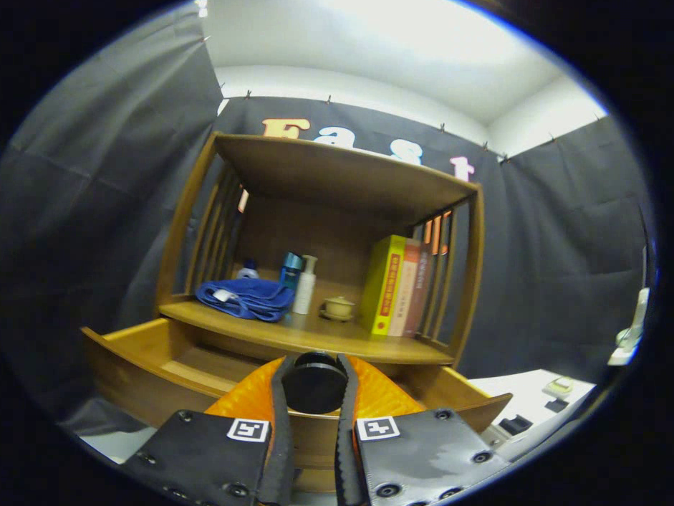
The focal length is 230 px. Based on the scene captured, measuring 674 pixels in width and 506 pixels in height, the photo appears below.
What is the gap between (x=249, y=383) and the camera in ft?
0.307

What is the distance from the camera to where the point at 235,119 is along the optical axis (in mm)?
1089

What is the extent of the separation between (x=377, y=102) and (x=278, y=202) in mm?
1466

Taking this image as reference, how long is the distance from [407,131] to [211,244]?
5.076 feet

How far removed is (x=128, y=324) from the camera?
1.877 ft

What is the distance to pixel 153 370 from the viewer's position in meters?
0.191

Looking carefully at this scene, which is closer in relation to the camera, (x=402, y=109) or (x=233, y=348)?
(x=233, y=348)

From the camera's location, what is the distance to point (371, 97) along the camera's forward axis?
4.738ft

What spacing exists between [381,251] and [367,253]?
107mm

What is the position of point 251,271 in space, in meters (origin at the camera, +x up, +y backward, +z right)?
(-0.061, -0.647, -0.253)

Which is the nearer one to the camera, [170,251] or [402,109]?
[170,251]

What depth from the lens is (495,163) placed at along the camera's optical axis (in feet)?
4.788

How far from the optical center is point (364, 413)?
0.071 m

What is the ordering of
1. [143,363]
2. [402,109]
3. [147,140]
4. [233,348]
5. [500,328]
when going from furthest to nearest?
1. [402,109]
2. [500,328]
3. [147,140]
4. [233,348]
5. [143,363]

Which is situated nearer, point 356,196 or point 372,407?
point 372,407

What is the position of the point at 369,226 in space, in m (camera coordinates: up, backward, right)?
(0.104, -0.773, 0.110)

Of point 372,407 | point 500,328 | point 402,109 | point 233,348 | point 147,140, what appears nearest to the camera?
point 372,407

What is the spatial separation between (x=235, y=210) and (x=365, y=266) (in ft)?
1.475

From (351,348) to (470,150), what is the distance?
191.4cm

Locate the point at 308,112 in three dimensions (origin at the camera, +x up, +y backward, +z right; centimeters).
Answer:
(107.2, -124.4, -16.4)

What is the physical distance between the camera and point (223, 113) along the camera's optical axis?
106.5 cm

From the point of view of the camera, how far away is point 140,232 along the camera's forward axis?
0.659m

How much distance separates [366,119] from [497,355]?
2.026 meters
